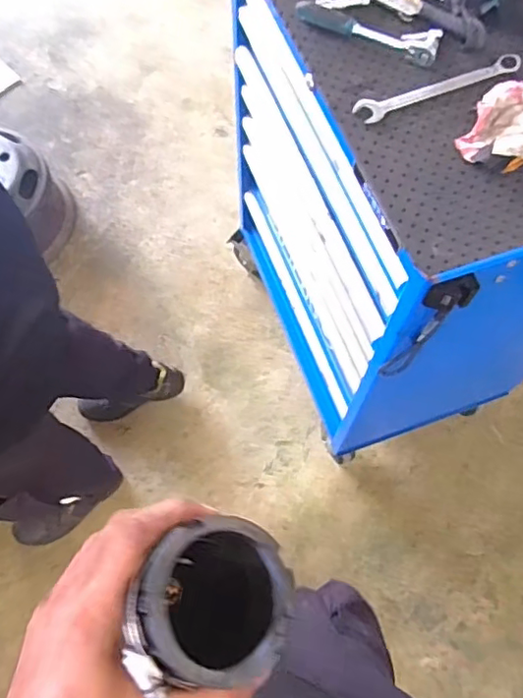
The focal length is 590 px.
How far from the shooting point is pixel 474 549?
1.44 m

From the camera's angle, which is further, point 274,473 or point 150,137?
point 150,137

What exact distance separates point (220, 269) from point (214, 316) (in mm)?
156

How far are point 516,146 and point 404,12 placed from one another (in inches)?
10.64

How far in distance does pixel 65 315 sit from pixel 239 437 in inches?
22.46

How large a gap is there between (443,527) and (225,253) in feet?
3.21

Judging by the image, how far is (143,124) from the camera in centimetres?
206.3

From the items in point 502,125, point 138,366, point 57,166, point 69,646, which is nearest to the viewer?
point 69,646

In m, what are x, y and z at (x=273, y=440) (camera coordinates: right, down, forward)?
(0.030, 0.240, 1.521)

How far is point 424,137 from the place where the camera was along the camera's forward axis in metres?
0.74

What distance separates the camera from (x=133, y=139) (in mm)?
2015

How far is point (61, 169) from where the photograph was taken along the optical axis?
6.231 ft

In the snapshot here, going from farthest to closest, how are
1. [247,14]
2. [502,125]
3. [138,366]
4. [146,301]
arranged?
[146,301] → [138,366] → [247,14] → [502,125]

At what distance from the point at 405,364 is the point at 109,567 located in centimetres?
65.0

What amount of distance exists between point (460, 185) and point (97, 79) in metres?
1.85

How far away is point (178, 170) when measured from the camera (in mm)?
1931

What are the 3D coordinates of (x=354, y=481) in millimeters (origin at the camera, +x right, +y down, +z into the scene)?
(239, 345, 1523)

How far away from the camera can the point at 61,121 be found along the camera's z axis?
2025 millimetres

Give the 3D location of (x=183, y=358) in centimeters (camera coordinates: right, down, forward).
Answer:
(-21.9, 2.9, 164.5)

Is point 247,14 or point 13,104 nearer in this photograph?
point 247,14

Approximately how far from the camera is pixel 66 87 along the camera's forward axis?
83.10 inches

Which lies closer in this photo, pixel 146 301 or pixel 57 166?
pixel 146 301

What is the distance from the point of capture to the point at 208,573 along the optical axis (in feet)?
1.20
